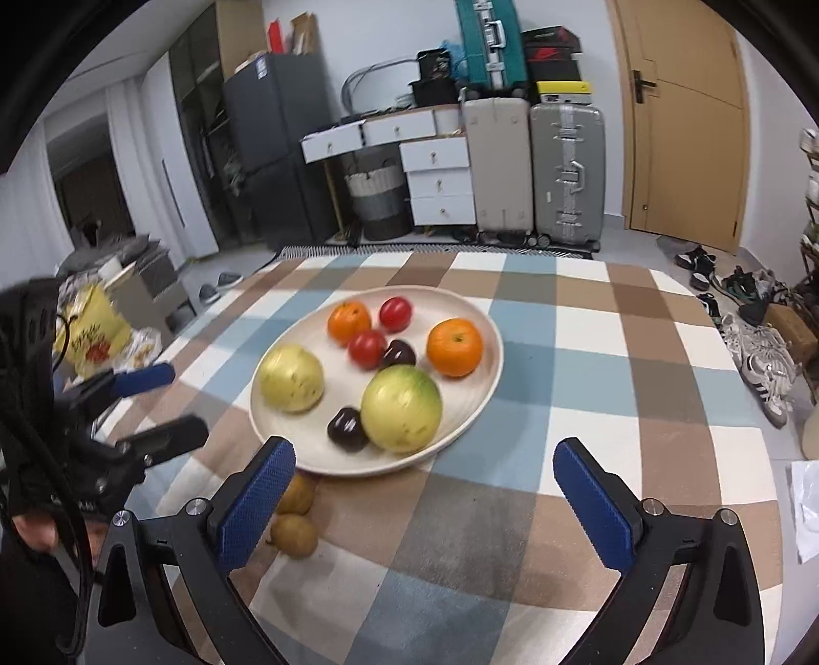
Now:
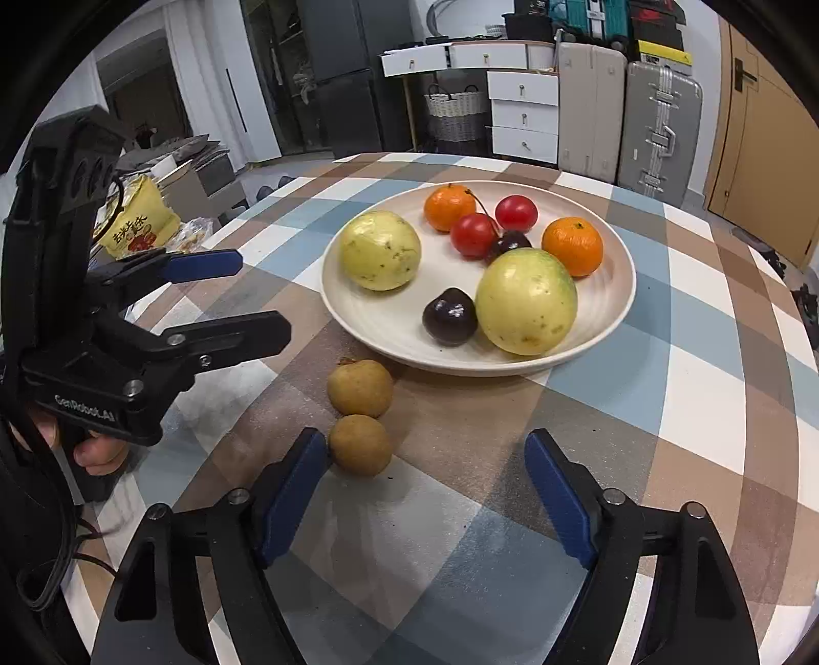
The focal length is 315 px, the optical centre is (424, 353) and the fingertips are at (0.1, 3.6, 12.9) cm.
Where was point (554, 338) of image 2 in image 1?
[422, 436]
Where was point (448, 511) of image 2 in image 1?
[365, 575]
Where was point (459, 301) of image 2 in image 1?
[352, 417]
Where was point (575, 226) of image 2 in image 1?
[447, 326]
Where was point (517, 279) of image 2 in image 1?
[383, 397]
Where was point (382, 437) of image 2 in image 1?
[308, 528]
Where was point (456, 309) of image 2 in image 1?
[350, 424]
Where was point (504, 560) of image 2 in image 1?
[412, 606]
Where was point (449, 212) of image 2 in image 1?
[347, 329]
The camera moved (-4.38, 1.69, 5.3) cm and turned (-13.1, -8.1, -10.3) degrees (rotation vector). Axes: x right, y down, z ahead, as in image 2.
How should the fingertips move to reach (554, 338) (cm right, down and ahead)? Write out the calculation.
Same point in image 1: (422, 436)
Lens distortion: too large to triangulate
Depth ≈ 15.0 cm
Right of the camera ≈ 6.6 cm
Down from the camera ≈ -0.8 cm
From the fingertips = (right, down, depth) - fingertips = (6.6, -0.8, 15.0) - (0.1, 3.6, 12.9) = (6.5, -4.4, 2.1) cm
Between the fingers? no
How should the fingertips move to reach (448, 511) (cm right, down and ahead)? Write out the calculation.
Same point in image 1: (365, 575)
Lens distortion: too large to triangulate
Depth ≈ 13.3 cm
Right of the camera ≈ 1.1 cm
Down from the camera ≈ 7.3 cm
From the fingertips = (right, down, depth) - fingertips = (1.1, 7.3, 13.3) - (0.1, 3.6, 12.9) = (1.0, 3.7, 0.4) cm
Between the fingers? no
